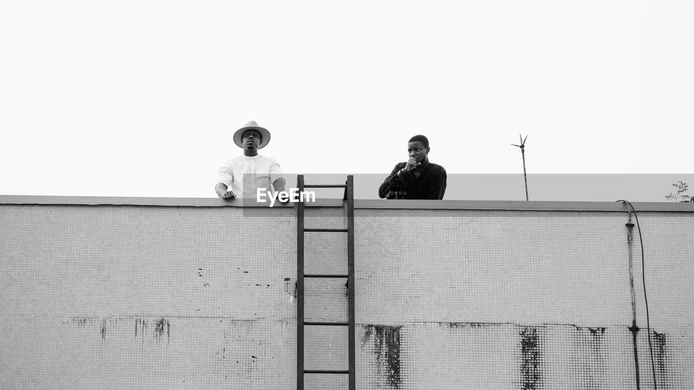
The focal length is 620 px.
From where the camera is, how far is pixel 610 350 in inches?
232

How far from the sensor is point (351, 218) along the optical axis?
19.3 feet

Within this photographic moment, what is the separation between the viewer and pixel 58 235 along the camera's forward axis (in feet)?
20.1

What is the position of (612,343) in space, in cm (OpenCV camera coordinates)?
(253, 142, 590)

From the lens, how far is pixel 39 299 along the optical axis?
5.99m

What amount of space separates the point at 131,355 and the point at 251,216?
1734 millimetres

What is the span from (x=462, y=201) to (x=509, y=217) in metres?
0.49

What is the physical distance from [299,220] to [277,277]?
0.61m

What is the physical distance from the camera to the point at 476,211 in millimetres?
6160

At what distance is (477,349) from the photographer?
591cm

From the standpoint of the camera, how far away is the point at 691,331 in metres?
5.93

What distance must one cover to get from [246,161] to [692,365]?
5.02 m

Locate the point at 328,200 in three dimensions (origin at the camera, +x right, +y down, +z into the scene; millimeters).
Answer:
(-180, 51, 6137)

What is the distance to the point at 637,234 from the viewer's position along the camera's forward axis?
6109mm

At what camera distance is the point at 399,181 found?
6656 millimetres

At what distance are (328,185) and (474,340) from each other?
2036 millimetres

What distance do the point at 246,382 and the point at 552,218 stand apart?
3.37 meters

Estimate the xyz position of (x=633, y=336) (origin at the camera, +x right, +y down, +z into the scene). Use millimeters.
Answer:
(2741, 1356, 5914)
